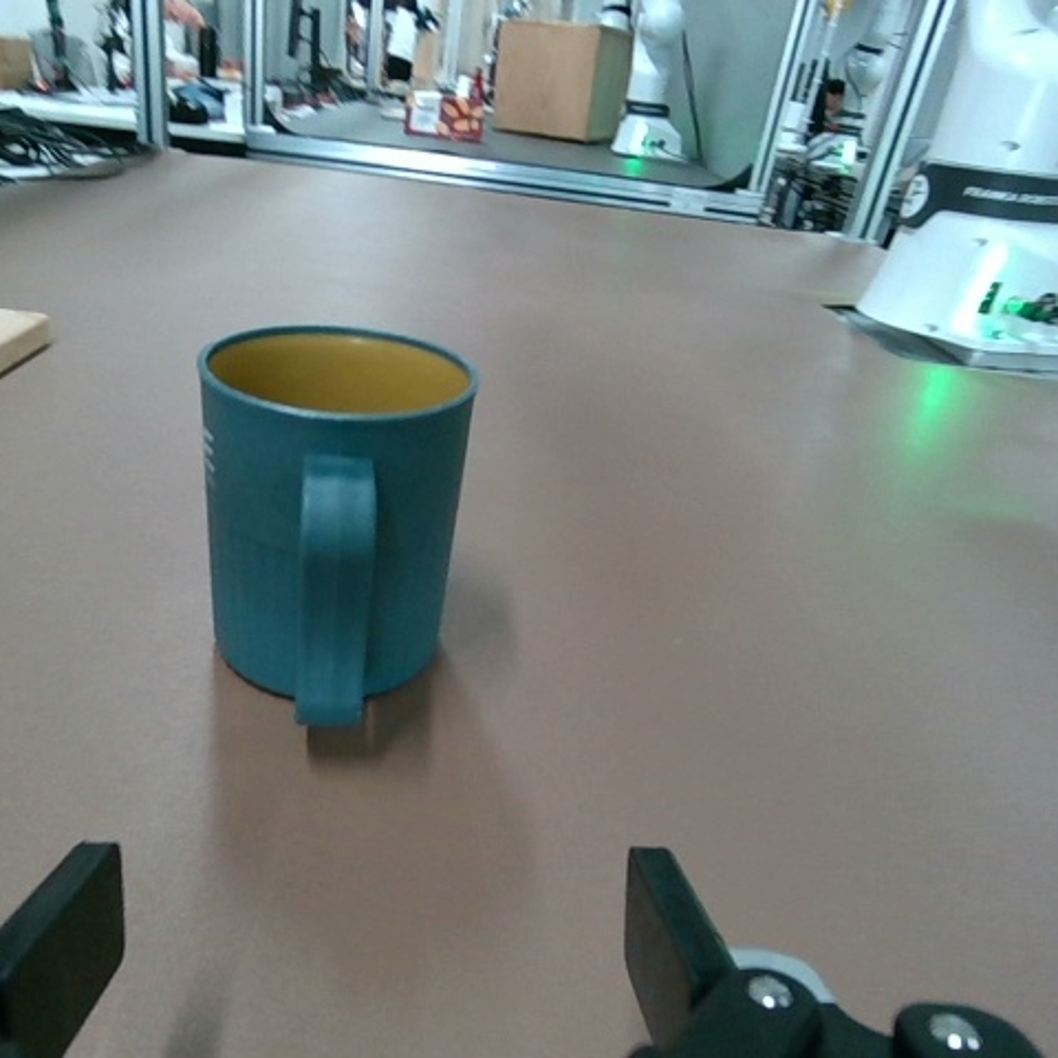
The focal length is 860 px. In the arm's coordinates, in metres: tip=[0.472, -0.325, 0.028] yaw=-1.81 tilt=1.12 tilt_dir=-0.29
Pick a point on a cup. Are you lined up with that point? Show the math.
Cup: at (333, 424)
Going straight down, the gripper lands at: (369, 975)
Offset right in the image ~ -0.019 m
Offset up in the image ~ 0.089 m
Image right, in the arm's axes = (cos(yaw), sin(yaw)) = (cos(-1.81), sin(-1.81)) = (-0.237, -0.972)
Image up, in the arm's axes = (-sin(yaw), cos(yaw)) = (0.972, -0.237)
Move = offset right * image right + offset up * image up = -0.019 * (-0.237, -0.972) + 0.089 * (0.972, -0.237) = (0.091, -0.003) m
New position = tip + move = (0.472, -0.325) + (0.091, -0.003) = (0.563, -0.328) m
Distance to move = sqrt(0.091**2 + (-0.003)**2) = 0.091 m
Lined up (within 0.02 m)? 0.091 >= 0.02, so no
